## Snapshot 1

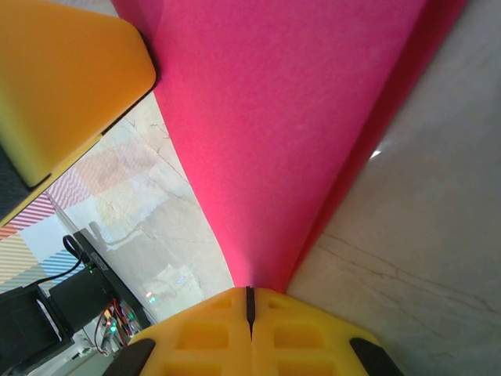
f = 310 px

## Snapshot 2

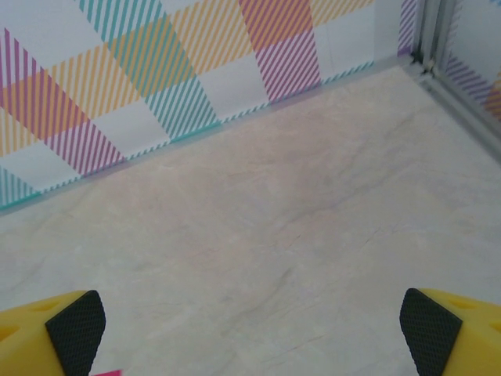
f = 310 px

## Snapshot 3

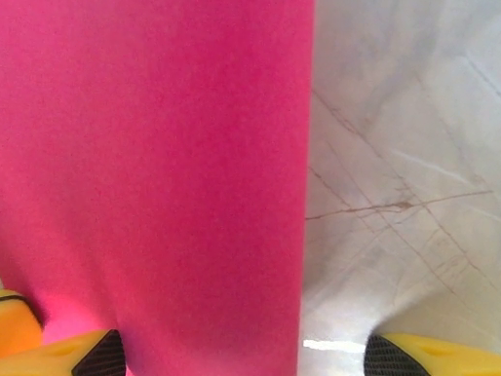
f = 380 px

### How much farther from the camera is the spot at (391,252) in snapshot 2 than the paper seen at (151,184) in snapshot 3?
21.9 cm

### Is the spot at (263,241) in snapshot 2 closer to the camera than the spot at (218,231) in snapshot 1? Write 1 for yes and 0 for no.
0

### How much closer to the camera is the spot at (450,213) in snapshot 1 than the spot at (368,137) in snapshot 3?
2.5 cm

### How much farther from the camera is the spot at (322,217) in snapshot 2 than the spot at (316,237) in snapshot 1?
27.6 cm

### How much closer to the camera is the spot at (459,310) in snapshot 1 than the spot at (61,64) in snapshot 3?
2.5 cm

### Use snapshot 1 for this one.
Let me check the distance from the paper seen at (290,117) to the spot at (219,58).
1.9 cm

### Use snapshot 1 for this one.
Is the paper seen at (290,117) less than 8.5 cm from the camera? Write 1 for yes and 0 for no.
1

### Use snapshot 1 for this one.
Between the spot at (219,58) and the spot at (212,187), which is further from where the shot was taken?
the spot at (212,187)

